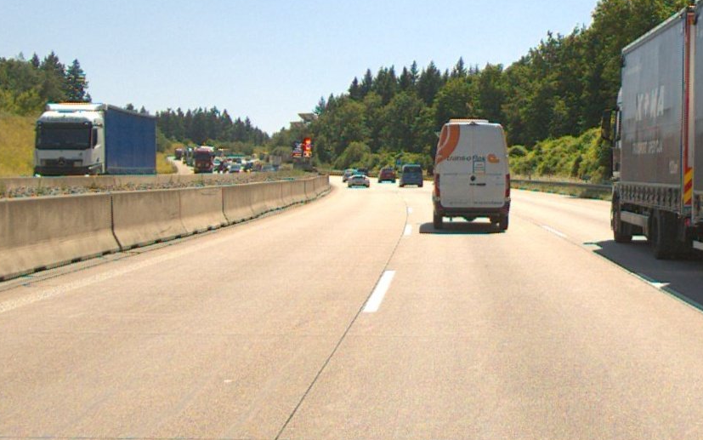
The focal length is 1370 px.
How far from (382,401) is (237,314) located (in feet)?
18.9

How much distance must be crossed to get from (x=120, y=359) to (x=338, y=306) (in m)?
4.66

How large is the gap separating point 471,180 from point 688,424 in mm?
24729

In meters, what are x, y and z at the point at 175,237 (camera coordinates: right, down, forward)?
(-3.76, 0.34, 30.14)

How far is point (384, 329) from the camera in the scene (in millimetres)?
13796

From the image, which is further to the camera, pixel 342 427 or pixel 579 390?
pixel 579 390

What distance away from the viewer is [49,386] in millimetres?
10128

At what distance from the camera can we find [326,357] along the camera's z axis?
37.8 ft

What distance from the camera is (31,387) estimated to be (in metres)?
9.93

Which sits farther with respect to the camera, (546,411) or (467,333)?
(467,333)

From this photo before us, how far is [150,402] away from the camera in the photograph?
9.37 meters

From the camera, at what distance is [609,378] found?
407 inches

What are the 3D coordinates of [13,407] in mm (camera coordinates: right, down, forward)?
(-2181, 1154, 9253)

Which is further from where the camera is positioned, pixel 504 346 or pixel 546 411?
pixel 504 346

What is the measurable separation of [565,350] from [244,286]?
7.37m

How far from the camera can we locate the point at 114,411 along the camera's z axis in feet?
29.6

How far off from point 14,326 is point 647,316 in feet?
21.6

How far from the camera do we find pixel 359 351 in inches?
472

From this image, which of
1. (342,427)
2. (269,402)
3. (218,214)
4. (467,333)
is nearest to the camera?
(342,427)

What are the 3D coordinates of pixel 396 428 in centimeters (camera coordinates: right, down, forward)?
(28, 120, 835)

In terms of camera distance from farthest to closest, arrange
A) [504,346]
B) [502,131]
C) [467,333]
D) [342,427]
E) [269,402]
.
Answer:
[502,131], [467,333], [504,346], [269,402], [342,427]

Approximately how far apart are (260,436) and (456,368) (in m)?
3.10

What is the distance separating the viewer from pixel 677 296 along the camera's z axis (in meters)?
17.3
